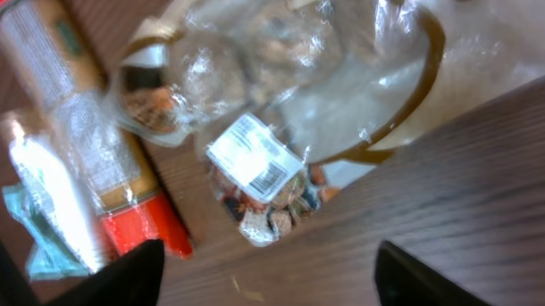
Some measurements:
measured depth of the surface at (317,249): 21.1 cm.
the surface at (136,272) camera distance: 7.7 cm.
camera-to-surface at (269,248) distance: 23.1 cm.
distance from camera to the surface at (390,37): 13.0 cm.
